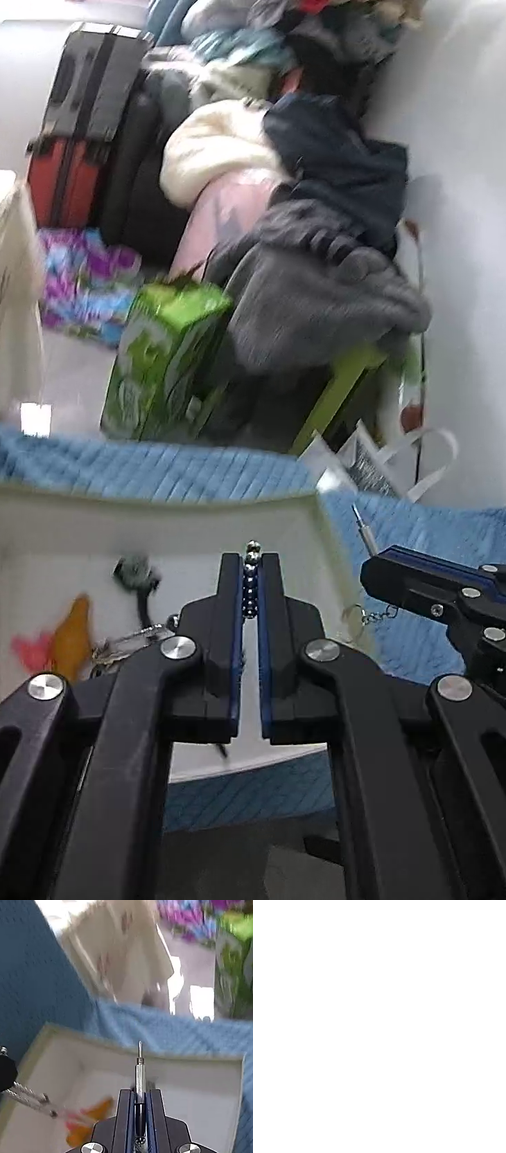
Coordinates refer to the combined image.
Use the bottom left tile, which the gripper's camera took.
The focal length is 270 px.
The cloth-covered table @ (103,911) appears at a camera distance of 0.543 m.
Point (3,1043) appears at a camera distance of 0.335 m.
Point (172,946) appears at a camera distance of 1.171 m.
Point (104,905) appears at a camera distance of 0.540 m.
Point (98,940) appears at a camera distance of 0.543 m.
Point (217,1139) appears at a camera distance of 0.290 m.
